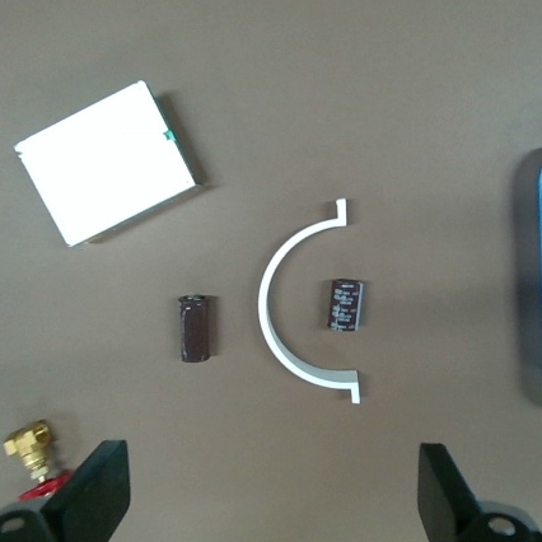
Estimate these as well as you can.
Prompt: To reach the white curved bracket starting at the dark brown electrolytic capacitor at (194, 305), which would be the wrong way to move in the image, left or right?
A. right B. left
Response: B.

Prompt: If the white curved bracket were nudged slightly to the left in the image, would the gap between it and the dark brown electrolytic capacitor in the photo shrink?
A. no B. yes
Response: B.

